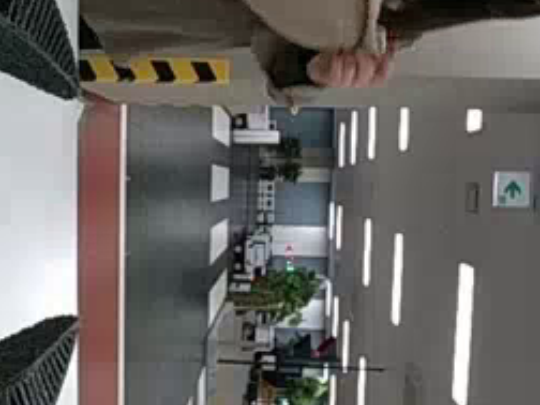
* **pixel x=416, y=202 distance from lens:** 18.9 feet.
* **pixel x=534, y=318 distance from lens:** 9.8 feet.
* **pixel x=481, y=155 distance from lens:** 12.8 feet.
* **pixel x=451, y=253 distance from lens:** 14.9 feet.
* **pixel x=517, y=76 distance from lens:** 6.7 feet.
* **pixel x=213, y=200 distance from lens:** 22.5 feet.
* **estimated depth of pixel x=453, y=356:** 14.3 feet.
